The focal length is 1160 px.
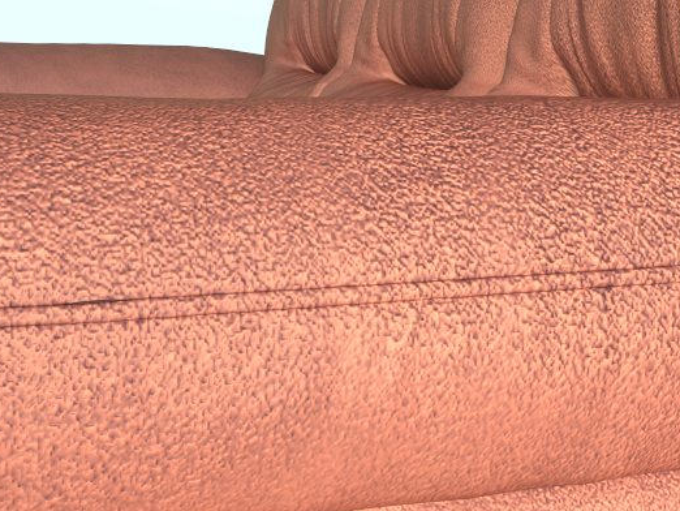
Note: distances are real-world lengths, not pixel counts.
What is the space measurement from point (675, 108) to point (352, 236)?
158 mm

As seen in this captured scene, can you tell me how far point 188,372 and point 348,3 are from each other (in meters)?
1.51

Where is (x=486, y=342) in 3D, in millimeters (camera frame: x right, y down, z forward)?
(48, 28, 379)

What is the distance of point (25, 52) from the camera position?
7.37ft

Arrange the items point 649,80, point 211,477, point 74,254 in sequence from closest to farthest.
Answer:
point 74,254
point 211,477
point 649,80

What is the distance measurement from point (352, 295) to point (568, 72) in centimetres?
84

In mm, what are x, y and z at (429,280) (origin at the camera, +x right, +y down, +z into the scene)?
(29, 8, 373)

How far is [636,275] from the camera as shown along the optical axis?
15.4 inches

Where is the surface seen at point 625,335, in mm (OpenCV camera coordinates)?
(97, 27, 393)

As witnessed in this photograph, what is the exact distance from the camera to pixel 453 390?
0.38 metres

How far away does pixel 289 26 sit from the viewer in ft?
7.06

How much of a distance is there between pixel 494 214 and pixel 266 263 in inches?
3.1

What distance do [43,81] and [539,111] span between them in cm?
189

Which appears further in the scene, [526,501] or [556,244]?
[526,501]

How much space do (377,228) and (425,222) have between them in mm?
17

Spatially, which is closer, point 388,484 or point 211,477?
point 211,477

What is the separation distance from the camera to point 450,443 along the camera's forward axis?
15.3 inches

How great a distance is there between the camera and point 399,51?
157 centimetres

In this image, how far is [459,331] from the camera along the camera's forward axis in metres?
0.37

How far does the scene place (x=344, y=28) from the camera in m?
1.79

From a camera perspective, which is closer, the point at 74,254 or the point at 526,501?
the point at 74,254

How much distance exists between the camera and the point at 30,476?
351mm

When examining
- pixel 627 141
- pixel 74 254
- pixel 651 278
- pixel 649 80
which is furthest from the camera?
pixel 649 80
